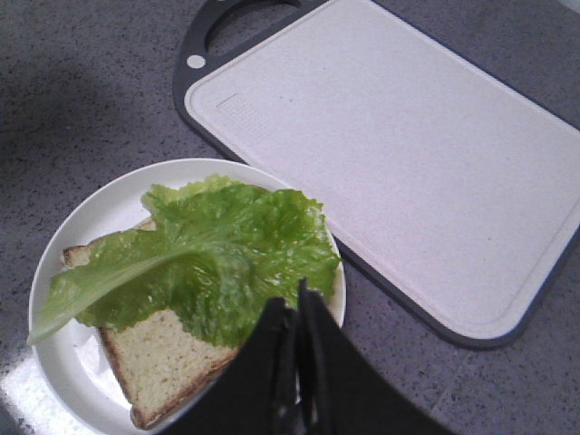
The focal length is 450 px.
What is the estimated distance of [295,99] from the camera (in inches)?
14.90

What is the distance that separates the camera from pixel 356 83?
396mm

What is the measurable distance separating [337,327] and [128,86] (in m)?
0.337

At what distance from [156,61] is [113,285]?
23.5 centimetres

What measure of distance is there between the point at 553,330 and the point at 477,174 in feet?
0.410

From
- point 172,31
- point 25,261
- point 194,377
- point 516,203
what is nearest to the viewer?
point 194,377

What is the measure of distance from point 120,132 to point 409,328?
25.4 cm

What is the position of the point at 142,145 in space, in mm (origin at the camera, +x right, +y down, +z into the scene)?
(-111, -47, 343)

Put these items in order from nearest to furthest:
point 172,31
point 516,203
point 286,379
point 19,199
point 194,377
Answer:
point 286,379
point 194,377
point 19,199
point 516,203
point 172,31

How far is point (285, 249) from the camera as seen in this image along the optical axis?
0.266 meters

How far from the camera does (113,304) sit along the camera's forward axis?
24.4cm

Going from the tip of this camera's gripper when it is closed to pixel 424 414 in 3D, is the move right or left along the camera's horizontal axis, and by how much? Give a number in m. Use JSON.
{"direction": "right", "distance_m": 0.017}

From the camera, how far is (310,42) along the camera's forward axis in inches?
16.43

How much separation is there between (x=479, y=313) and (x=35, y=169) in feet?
1.053

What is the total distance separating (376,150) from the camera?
359 millimetres

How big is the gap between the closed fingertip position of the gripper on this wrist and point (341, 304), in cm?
16.0

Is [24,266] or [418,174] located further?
[418,174]

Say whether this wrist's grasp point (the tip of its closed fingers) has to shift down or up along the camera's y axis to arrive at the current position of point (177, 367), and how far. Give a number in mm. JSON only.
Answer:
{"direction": "down", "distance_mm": 54}

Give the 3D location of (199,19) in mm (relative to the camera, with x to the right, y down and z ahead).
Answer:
(-79, -168, 404)

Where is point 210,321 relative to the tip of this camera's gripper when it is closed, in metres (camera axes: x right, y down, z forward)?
(-0.046, 0.032, 0.133)

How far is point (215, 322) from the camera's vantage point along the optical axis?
9.78 inches

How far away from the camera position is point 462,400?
27.1cm

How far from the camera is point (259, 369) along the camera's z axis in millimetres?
79

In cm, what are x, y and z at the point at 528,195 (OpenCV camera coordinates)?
(18.9, -0.9, 35.2)

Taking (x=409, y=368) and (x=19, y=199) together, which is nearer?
(x=409, y=368)

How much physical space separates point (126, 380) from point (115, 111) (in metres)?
0.212

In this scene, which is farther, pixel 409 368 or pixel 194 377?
pixel 409 368
